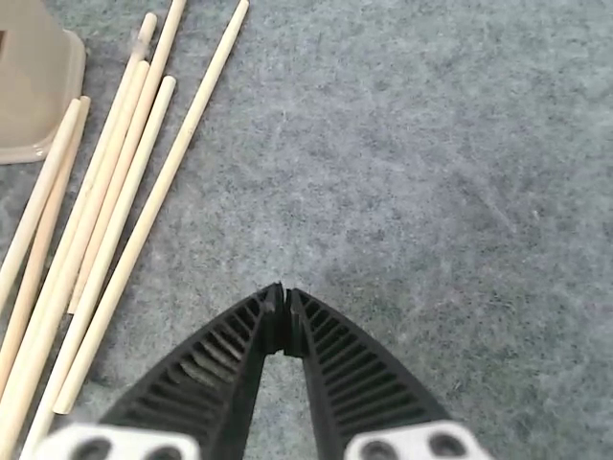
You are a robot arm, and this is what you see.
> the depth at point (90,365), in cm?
Approx. 16.1 cm.
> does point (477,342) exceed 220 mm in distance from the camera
Nope.
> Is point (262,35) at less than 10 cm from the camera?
Nope.
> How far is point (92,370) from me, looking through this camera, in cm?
Approx. 16.1 cm.
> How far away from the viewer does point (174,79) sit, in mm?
Approx. 203 mm.
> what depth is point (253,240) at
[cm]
Approx. 17.5 cm.
